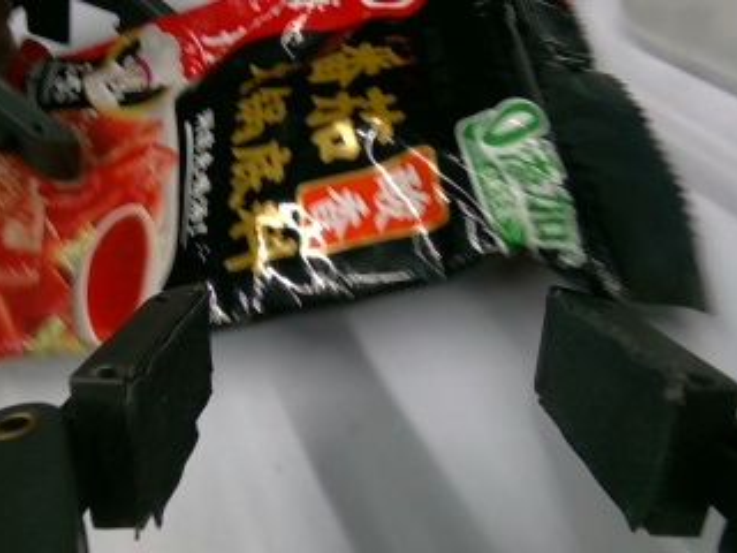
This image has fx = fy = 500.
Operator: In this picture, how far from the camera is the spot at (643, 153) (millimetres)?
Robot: 111 millimetres
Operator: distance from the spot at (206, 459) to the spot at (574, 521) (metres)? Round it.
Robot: 0.08 metres
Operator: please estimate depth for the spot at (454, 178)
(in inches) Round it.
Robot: 4 inches
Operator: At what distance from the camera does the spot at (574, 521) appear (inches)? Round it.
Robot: 4 inches
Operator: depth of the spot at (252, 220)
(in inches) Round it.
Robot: 5 inches
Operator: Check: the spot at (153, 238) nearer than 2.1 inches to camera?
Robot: nope
